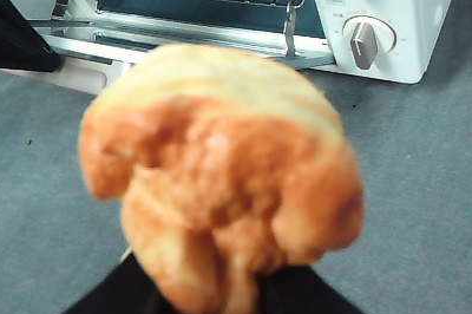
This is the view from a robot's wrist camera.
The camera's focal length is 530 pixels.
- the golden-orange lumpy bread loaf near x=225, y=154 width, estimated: 1.7 in
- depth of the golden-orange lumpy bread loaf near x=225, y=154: 3.1 in
